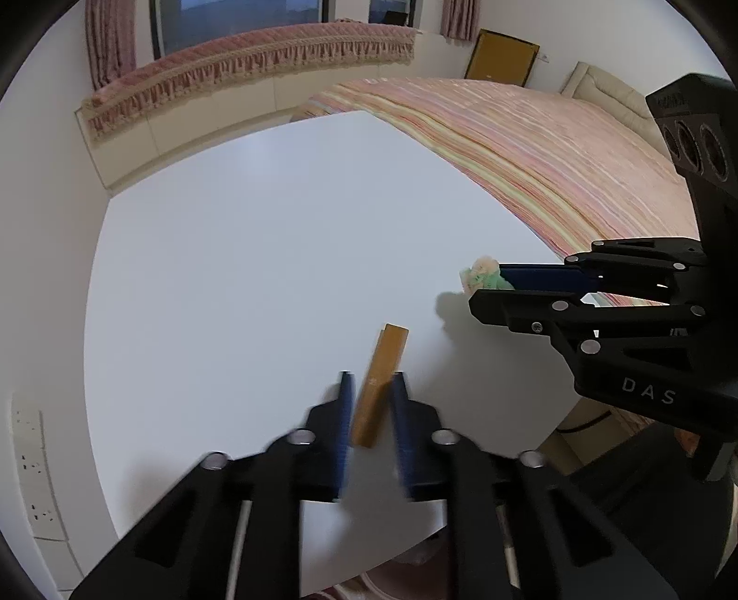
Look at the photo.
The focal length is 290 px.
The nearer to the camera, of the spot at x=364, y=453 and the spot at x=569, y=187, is the spot at x=364, y=453.
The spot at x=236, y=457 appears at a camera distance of 4.1 inches.
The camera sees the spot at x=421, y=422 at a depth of 3.4 inches.
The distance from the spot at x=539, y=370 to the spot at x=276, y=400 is 5.4 inches.
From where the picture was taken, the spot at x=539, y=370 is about 5.3 inches away.
